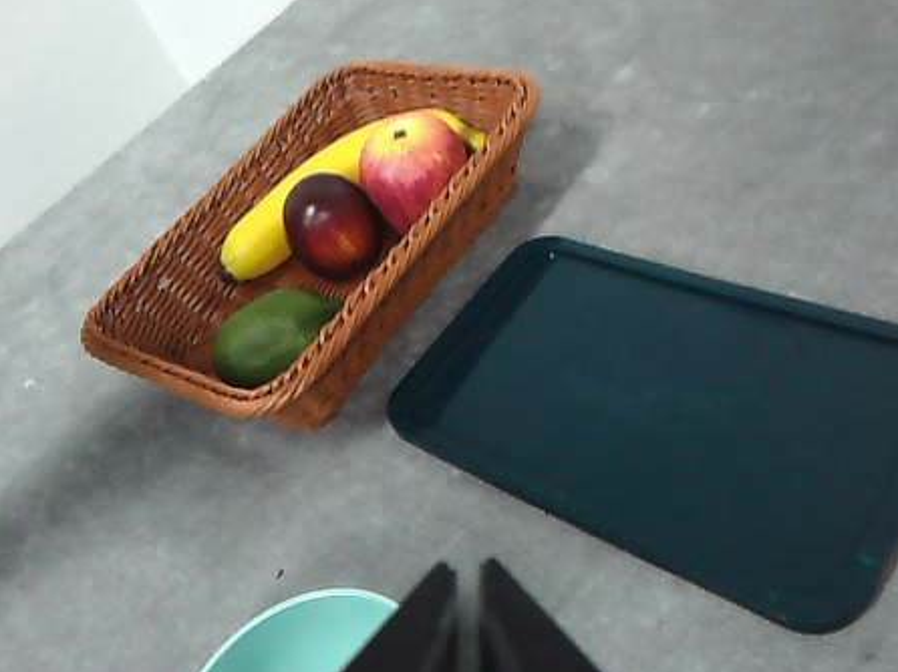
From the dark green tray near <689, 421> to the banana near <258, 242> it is 30.2cm.
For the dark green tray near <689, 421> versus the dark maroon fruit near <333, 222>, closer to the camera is the dark green tray.
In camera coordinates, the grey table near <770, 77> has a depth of 60.1cm.
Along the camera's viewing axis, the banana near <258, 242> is 58.8cm out.
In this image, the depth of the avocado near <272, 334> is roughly 50.6cm.
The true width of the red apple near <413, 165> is 6.7cm.
